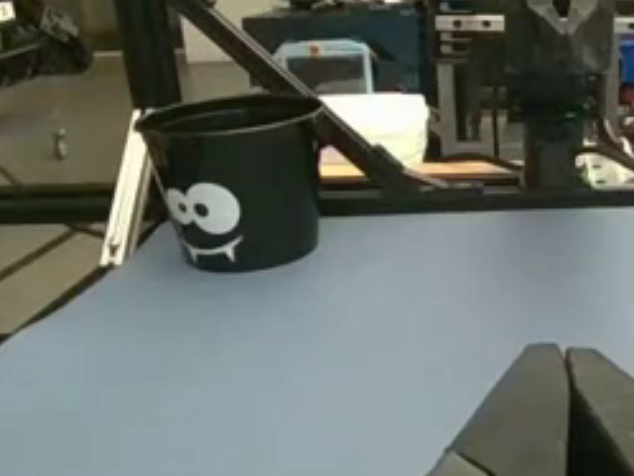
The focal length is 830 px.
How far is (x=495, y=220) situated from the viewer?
70.9 cm

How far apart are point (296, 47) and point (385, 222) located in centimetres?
218.0

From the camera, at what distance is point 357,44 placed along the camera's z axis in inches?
109.08

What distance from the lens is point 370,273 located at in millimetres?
633

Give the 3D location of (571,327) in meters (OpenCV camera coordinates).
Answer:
(0.164, 0.058, 0.510)

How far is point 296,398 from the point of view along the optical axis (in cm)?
47.5

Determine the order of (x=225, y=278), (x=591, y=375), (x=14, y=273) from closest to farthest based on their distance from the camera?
(x=591, y=375), (x=225, y=278), (x=14, y=273)

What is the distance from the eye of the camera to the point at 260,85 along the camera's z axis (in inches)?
30.80

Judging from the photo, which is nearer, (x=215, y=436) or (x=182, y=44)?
(x=215, y=436)

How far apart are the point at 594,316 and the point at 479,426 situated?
46.9 centimetres

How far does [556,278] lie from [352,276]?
0.506 ft

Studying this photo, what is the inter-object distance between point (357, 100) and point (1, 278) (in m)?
1.51

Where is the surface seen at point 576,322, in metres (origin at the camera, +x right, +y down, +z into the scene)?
(0.168, 0.055, 0.512)

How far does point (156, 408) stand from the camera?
1.592 ft

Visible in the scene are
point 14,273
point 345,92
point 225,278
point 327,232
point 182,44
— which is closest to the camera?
point 225,278

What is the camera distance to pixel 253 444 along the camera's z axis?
43.7cm

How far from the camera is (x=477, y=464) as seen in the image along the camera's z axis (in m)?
0.07

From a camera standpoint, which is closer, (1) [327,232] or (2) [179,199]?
(2) [179,199]

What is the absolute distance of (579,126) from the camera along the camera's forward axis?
715mm

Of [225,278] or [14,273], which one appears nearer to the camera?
[225,278]

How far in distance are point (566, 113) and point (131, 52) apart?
393 mm

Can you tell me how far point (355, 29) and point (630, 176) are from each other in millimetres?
2172

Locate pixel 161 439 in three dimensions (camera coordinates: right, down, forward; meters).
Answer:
(-0.078, 0.106, 0.456)
